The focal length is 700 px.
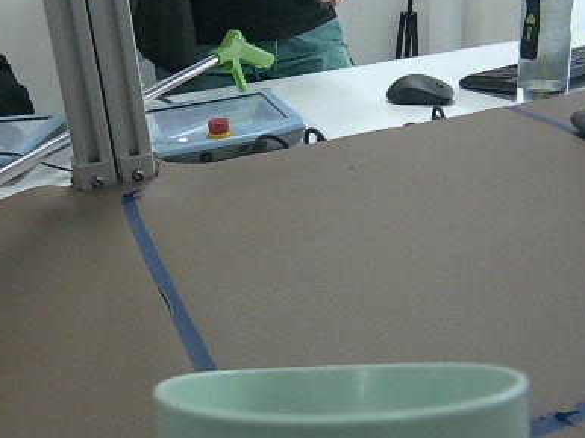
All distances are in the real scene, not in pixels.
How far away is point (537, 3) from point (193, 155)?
1.634 ft

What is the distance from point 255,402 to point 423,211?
359mm

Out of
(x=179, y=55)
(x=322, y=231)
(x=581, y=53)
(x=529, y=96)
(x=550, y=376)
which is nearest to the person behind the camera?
(x=550, y=376)

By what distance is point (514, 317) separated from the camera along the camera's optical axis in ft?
1.243

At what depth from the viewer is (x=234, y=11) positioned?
145.6cm

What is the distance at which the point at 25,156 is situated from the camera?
0.880m

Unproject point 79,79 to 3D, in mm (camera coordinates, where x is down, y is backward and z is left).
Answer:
(-108, -542, 164)

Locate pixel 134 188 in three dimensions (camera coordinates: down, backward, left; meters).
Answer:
(-0.025, -0.579, 0.130)

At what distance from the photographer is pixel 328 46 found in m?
1.530

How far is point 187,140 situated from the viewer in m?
0.952

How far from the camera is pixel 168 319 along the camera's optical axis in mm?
400

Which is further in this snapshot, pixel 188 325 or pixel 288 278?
pixel 288 278

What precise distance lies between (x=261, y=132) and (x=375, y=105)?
0.285 meters

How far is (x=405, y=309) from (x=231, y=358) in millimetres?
101

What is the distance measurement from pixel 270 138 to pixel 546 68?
38.9 cm

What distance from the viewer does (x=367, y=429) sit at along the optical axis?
11.8 cm

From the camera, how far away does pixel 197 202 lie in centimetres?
55.5

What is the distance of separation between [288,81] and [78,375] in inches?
42.39

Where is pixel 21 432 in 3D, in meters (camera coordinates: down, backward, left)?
(0.097, -0.319, 0.122)

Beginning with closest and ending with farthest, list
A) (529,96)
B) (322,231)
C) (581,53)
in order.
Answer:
1. (322,231)
2. (529,96)
3. (581,53)

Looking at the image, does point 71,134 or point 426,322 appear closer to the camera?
point 426,322

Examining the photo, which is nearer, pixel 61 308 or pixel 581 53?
pixel 61 308

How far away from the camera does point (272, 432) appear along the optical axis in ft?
0.380
